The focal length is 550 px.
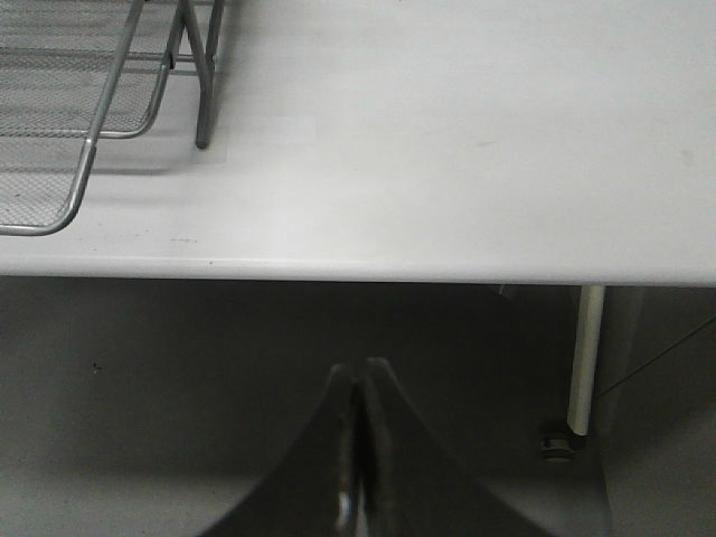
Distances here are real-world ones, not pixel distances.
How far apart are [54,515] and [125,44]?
3.251ft

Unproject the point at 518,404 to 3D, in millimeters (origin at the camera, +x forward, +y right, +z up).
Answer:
(1107, 328, -297)

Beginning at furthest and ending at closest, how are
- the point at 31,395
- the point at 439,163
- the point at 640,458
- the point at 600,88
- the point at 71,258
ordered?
1. the point at 31,395
2. the point at 640,458
3. the point at 600,88
4. the point at 439,163
5. the point at 71,258

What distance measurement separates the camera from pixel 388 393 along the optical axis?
96mm

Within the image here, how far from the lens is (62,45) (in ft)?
1.691

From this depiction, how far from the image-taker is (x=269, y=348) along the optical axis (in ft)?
3.833

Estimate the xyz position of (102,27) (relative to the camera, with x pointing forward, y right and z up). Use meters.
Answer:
(0.529, -0.240, 0.217)

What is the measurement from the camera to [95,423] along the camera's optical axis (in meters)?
1.108

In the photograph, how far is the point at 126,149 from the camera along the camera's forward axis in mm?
473

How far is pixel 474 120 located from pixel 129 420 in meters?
0.945

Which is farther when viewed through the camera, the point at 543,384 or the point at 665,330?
the point at 543,384

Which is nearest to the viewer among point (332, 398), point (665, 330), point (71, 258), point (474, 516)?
point (474, 516)

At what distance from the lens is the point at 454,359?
1147 mm

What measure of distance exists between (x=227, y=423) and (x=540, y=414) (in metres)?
0.622

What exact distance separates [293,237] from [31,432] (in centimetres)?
96.5

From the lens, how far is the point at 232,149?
1.556 ft

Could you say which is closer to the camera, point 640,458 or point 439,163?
point 439,163

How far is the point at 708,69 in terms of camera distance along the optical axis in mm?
526

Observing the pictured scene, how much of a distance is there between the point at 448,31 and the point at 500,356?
0.769 m

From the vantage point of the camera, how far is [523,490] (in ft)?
3.375

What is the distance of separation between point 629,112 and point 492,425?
750 millimetres

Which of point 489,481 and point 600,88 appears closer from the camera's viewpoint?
point 600,88

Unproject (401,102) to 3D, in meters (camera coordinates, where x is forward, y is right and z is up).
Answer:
(0.503, 0.042, 0.139)
